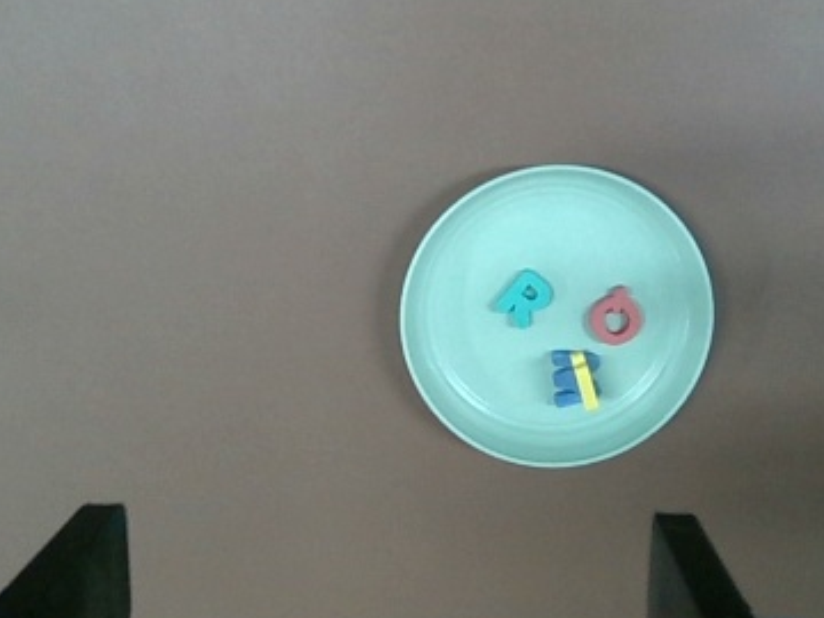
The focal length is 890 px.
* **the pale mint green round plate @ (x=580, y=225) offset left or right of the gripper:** 9.6 cm right
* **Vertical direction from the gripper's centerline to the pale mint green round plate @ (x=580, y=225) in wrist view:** Up
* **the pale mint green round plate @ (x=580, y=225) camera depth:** 57.4 cm
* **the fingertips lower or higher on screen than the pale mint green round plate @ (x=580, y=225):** Lower
